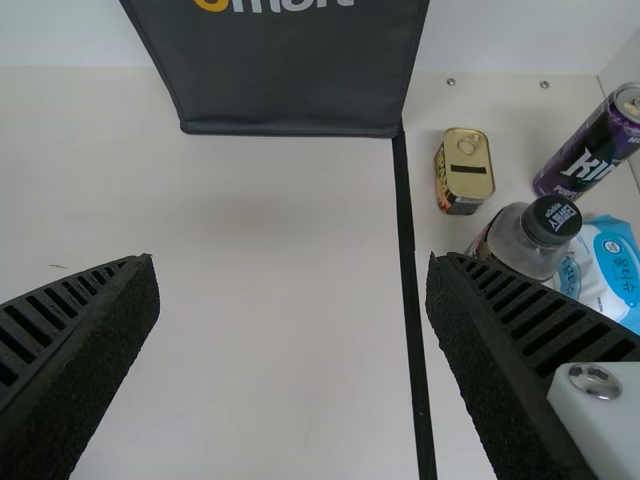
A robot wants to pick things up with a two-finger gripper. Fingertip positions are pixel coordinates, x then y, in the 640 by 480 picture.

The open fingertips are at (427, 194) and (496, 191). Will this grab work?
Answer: Yes

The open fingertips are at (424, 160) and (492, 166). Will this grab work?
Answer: Yes

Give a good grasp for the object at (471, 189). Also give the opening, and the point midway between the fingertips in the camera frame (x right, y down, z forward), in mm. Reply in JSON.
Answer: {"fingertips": [[428, 168], [492, 200]], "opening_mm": 88, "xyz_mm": [176, -70, 497]}

